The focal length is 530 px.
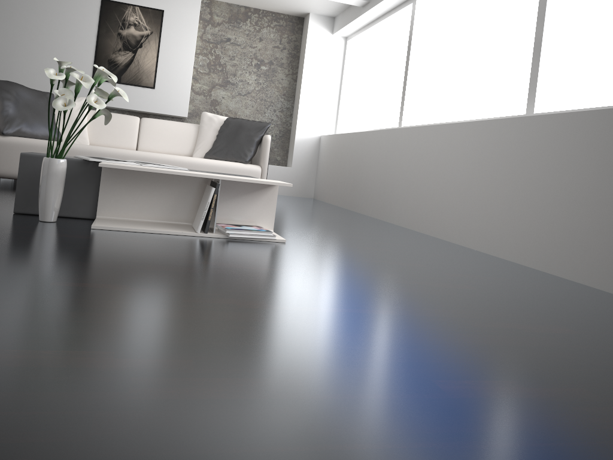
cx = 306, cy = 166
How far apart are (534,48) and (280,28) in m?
4.45

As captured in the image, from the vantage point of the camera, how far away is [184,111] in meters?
6.75

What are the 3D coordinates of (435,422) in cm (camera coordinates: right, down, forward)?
(22, 44, 91)

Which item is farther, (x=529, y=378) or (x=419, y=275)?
(x=419, y=275)

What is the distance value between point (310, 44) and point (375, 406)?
258 inches

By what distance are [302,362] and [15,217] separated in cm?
206

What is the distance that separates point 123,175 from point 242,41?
4730 millimetres

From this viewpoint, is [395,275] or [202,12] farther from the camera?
[202,12]

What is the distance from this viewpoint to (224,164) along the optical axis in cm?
453

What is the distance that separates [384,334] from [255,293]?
0.46 meters

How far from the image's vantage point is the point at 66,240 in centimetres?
215

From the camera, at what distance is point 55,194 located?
2552mm

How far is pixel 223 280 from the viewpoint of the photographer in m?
1.78

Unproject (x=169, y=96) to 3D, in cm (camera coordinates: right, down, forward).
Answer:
(-174, -90, 670)

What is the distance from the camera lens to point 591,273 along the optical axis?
101 inches

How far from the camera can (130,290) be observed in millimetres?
1516

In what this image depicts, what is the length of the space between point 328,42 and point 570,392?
6491 mm

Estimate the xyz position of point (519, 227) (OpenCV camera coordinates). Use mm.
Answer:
(1251, 356, 3099)

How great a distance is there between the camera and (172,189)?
2894 mm

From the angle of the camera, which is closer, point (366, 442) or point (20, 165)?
point (366, 442)

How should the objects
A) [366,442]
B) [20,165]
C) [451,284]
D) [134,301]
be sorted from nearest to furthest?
[366,442], [134,301], [451,284], [20,165]

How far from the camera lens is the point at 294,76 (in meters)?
7.41

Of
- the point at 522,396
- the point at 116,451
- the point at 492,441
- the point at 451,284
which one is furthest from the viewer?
the point at 451,284
